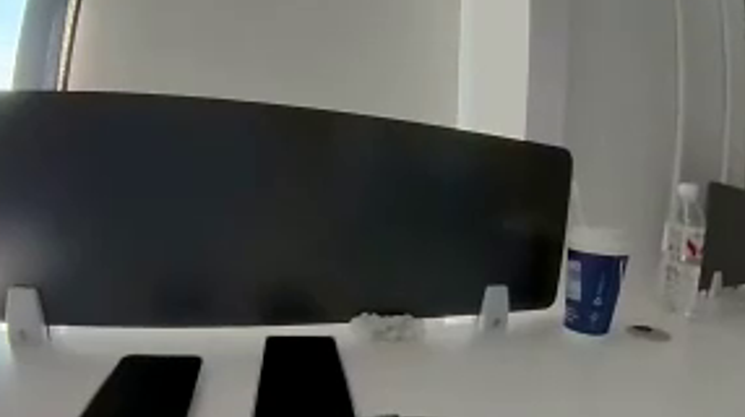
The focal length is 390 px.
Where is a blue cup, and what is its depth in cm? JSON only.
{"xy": [597, 285], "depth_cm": 45.9}
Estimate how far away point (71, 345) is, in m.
0.315
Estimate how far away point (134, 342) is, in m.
0.348
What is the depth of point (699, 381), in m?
0.358
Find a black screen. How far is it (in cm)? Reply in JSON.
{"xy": [248, 212], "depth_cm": 38.4}
